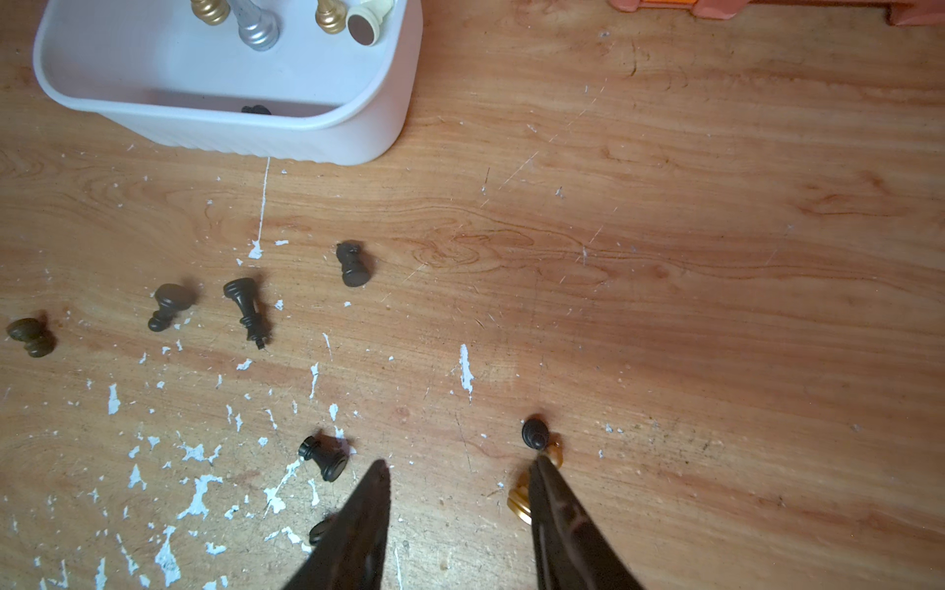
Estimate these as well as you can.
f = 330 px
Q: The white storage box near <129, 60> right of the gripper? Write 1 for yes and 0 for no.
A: 0
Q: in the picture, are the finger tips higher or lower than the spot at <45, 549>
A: Higher.
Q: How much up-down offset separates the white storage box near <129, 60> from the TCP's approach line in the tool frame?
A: Up 12.2 cm.
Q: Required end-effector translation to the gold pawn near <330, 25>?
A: Left 10.7 cm, up 14.4 cm and forward 25.7 cm.
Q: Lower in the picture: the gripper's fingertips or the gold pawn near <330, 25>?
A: The gripper's fingertips.
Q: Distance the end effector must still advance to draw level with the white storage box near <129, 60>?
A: Approximately 24.5 cm.
